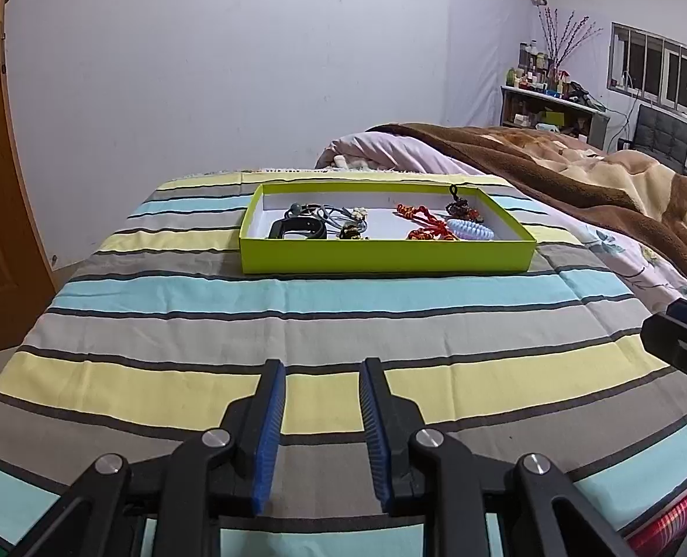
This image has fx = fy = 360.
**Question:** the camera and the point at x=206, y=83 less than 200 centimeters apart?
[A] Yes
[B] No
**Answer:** A

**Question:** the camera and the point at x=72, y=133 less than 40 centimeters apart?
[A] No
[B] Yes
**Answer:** A

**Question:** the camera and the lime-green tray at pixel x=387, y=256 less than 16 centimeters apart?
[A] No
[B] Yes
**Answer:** A

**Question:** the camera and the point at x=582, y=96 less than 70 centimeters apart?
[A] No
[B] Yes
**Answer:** A

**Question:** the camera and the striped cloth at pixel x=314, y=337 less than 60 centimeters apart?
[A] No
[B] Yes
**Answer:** B

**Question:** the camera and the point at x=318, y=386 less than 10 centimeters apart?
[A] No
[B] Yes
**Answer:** A

